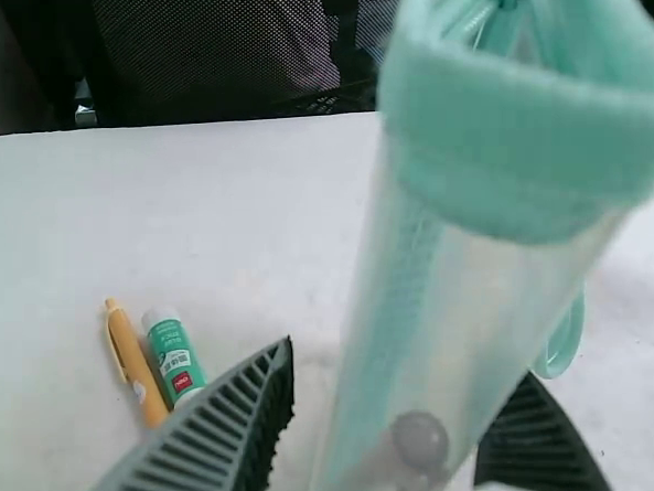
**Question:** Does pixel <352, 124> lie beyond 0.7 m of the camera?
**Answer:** no

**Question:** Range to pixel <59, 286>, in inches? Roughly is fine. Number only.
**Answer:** 13

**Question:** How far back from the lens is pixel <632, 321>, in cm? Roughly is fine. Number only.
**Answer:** 29

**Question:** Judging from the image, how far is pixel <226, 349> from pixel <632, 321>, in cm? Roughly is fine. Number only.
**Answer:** 24

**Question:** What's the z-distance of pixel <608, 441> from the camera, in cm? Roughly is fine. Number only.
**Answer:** 24

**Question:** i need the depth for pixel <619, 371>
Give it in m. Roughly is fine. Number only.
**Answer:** 0.27

